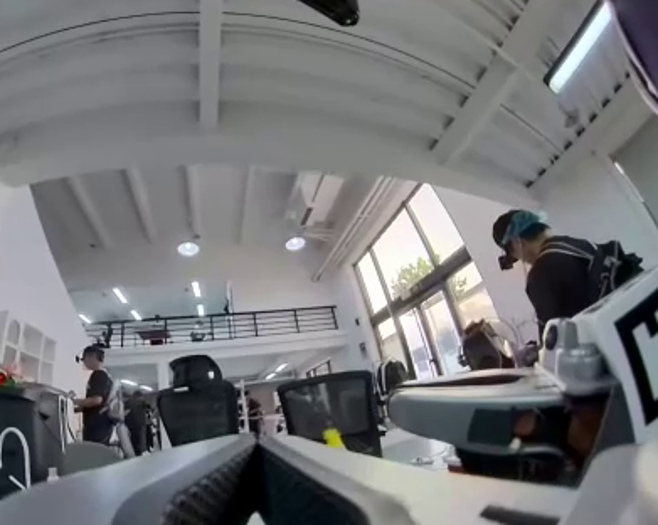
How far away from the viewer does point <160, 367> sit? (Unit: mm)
Somewhere near 4473mm.
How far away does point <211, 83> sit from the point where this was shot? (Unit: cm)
Point <211, 83> sits about 115.7cm away.
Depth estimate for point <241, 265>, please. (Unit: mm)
About 6426mm from the camera.
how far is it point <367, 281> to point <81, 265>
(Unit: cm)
roughly 743.3cm
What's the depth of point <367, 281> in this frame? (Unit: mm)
6815mm or so.
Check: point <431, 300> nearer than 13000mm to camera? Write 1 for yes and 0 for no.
1
